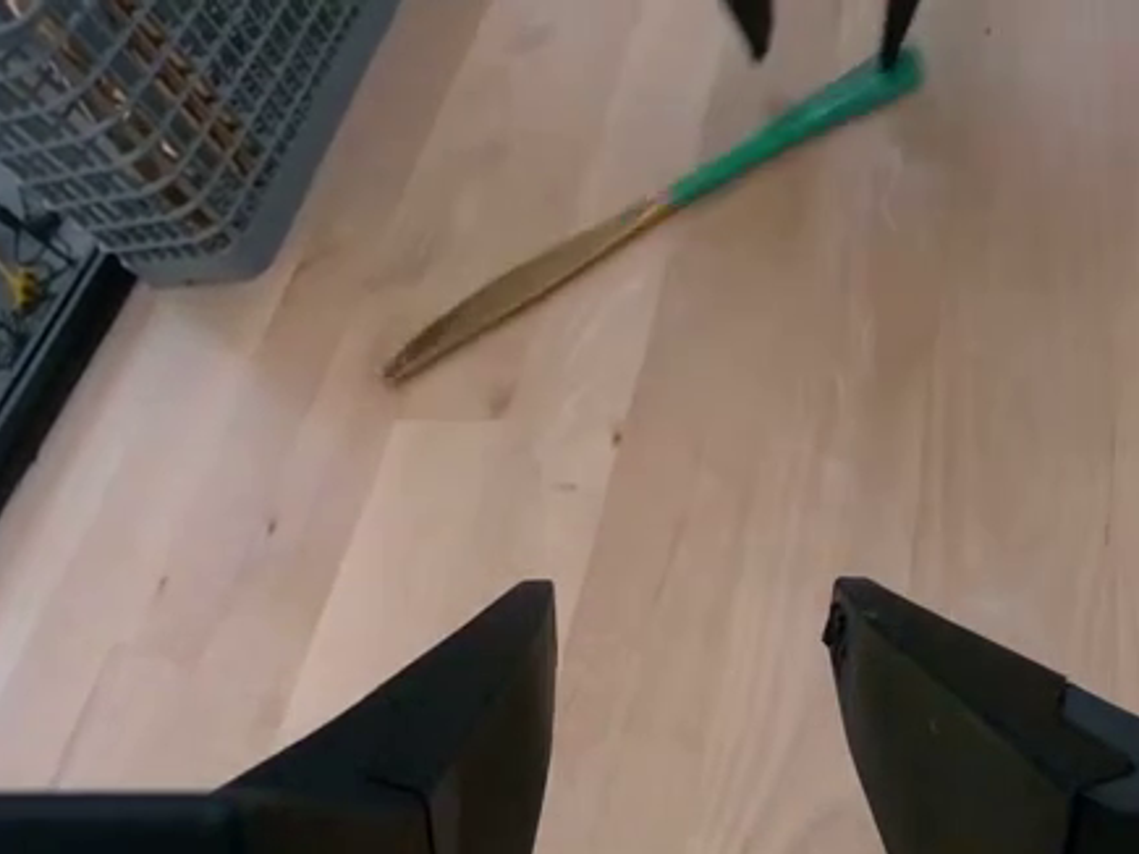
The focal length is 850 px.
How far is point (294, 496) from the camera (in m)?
0.32
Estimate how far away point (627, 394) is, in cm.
28.6
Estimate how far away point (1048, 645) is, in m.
0.20
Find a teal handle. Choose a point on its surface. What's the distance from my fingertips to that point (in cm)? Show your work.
Where the fingertips would meet: pixel (690, 631), depth ≈ 11.0 cm
Teal handle: pixel (870, 87), depth ≈ 30.6 cm
Ahead = object depth - fingertip depth = 30.6 - 11.0 = 19.6 cm
Right of the fingertips ≈ 8.4 cm
Down from the fingertips ≈ -16.2 cm
Distance = √(ahead² + right² + down²) = √(19.6² + 8.4² + (-16.2)²) = 26.8 cm
